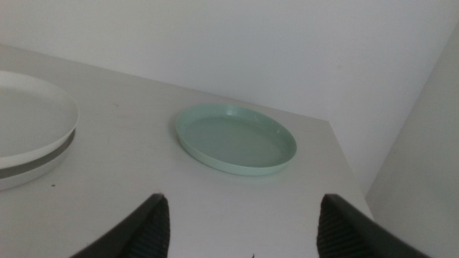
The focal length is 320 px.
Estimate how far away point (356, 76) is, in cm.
62.2
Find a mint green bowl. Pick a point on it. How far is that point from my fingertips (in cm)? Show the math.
Where the fingertips would meet: at (244, 218), depth ≈ 11.9 cm
Mint green bowl: at (230, 136), depth ≈ 51.3 cm
Ahead = object depth - fingertip depth = 51.3 - 11.9 = 39.4 cm
Right of the fingertips ≈ 0.2 cm
Down from the fingertips ≈ -2.3 cm
Total distance = sqrt(ahead^2 + right^2 + down^2) = sqrt(39.4^2 + 0.2^2 + (-2.3)^2) = 39.5 cm
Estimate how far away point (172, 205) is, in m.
0.350
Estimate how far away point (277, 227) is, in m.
0.353
